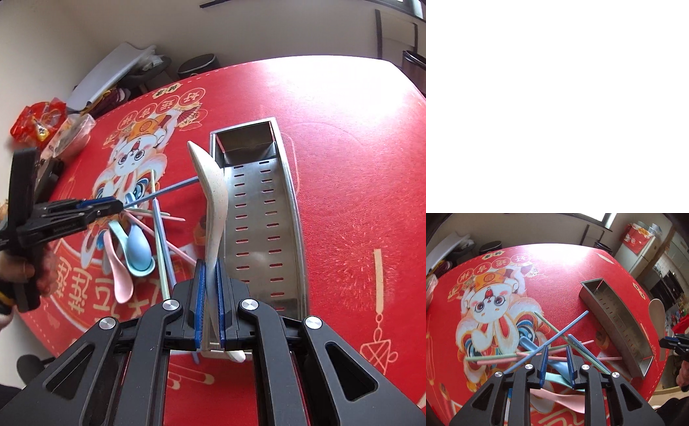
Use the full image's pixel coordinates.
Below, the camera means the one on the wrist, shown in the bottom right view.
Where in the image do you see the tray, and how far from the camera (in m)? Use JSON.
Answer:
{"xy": [620, 318], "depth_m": 0.250}

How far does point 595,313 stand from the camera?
23.3 centimetres

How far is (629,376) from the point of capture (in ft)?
0.587

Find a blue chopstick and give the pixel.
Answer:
[565, 328]

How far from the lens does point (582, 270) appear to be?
32.3 centimetres

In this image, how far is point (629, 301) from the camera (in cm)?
31.2

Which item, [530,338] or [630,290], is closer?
[530,338]

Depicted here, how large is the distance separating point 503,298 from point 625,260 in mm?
1958

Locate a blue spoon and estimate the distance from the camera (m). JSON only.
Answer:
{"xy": [557, 365], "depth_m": 0.156}

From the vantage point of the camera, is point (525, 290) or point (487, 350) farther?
point (525, 290)

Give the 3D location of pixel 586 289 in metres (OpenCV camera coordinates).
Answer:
(0.068, -0.073, 0.215)

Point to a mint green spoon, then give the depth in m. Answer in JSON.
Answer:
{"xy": [556, 378], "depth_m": 0.142}

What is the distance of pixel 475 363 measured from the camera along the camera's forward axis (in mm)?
133

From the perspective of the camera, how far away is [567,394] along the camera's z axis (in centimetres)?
14.7

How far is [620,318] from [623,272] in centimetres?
39.4

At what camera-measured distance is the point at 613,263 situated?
0.460m

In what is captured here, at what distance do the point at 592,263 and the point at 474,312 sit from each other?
0.468 m

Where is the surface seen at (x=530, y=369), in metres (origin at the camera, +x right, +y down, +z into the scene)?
(-0.022, 0.040, 0.077)

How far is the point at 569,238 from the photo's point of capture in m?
0.997

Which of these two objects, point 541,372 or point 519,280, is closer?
point 541,372

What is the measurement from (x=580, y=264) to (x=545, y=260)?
0.443 ft
